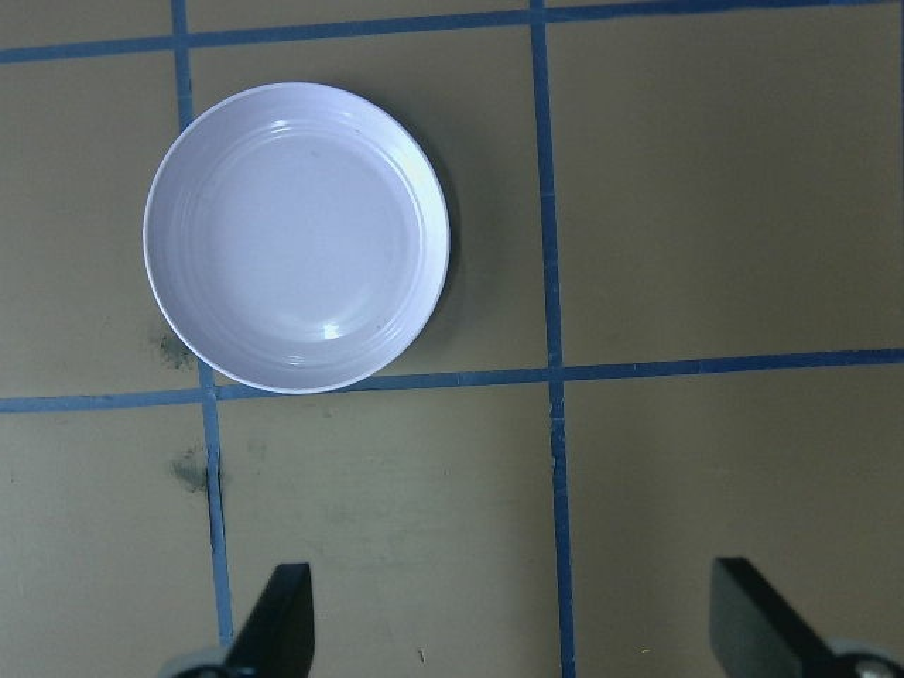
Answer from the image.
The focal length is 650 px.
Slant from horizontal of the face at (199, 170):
37 deg
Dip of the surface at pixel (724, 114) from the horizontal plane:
0 deg
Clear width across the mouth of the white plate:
19 centimeters
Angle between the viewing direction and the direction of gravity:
4 deg
